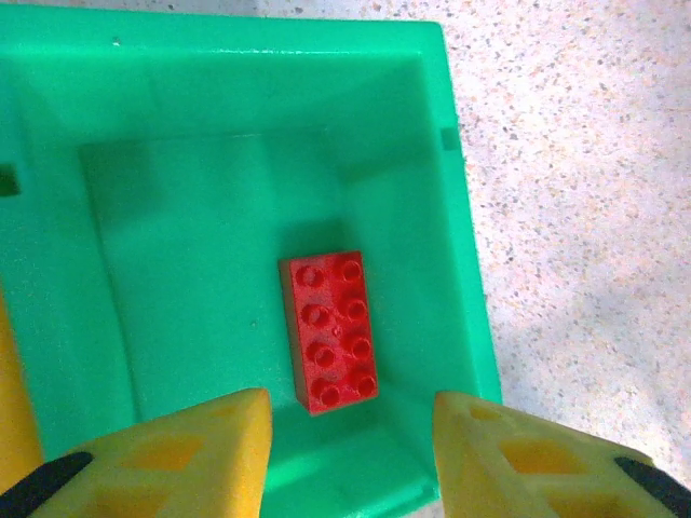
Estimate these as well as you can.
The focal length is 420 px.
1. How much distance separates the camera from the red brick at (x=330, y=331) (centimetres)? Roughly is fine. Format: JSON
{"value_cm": 17}
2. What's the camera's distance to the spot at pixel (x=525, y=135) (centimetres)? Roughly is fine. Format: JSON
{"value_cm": 24}
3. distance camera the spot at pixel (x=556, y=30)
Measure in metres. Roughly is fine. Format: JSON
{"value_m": 0.25}
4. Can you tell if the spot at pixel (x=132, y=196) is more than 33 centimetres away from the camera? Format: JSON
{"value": false}
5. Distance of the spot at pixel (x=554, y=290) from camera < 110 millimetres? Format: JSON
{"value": false}
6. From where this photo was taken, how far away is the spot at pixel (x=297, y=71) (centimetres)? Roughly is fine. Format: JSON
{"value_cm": 12}
